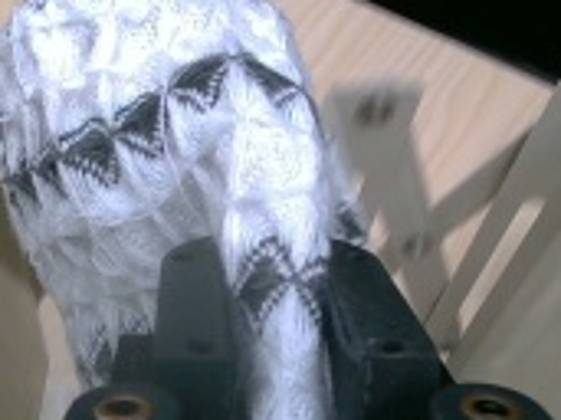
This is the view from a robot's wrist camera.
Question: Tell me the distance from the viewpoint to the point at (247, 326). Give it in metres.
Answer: It's 0.090 m away.

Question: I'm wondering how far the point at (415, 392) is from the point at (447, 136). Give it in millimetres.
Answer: Roughly 340 mm in a straight line.

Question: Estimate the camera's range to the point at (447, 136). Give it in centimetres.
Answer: It's roughly 40.5 cm from the lens.

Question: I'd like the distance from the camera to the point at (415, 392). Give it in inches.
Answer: The camera is 3.1 in from the point at (415, 392).

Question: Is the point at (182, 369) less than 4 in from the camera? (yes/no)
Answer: yes

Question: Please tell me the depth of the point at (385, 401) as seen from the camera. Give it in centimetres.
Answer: Roughly 7.8 cm from the viewpoint.

